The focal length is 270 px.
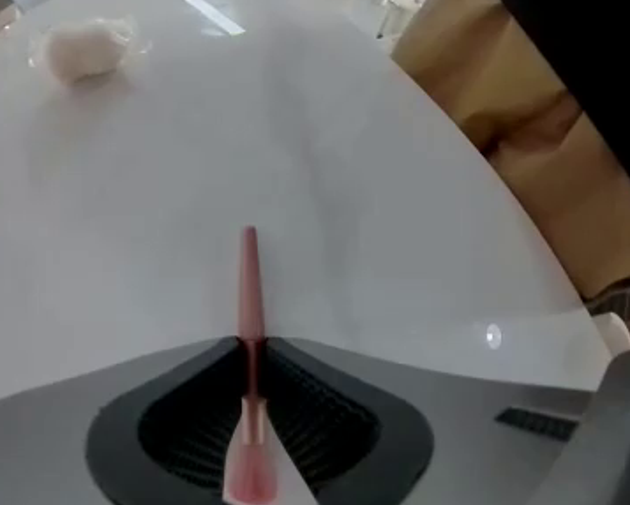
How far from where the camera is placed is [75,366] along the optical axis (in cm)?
7.5

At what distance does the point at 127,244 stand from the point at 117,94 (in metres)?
0.110

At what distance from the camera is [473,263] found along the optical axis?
0.508 feet

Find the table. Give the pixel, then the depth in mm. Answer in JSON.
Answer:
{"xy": [399, 200], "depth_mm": 154}

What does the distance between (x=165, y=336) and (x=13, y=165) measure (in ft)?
0.439

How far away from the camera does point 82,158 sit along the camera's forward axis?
101 millimetres

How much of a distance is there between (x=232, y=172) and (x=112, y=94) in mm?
104

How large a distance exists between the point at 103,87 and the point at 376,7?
3.067 m

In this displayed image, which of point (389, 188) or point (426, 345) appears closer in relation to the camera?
point (426, 345)

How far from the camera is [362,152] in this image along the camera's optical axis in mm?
160

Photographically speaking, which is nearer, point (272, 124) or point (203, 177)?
point (203, 177)

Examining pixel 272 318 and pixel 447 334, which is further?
pixel 447 334

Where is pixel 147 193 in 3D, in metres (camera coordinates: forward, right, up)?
(0.108, -0.080, 0.027)

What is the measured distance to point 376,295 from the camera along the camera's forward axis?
129 mm

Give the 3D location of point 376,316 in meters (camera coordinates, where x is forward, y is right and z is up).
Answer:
(0.125, 0.028, -0.030)

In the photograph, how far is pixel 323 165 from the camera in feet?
0.483

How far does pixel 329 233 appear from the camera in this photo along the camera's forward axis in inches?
5.20

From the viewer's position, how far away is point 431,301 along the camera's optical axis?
137mm
